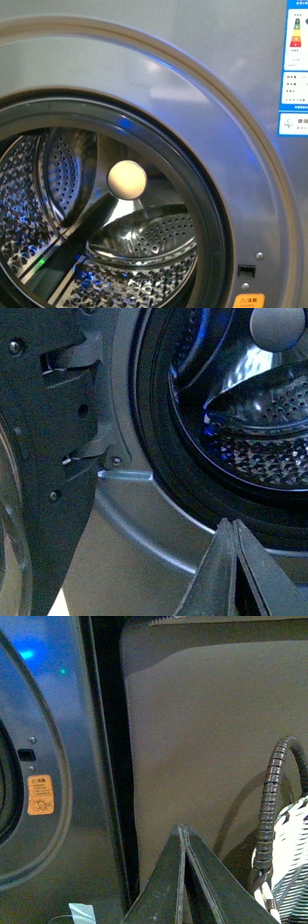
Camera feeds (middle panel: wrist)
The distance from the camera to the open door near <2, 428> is 20.7 centimeters.
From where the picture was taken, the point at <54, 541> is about 28.5 centimeters away.
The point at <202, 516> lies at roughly 36.9 centimeters from the camera.
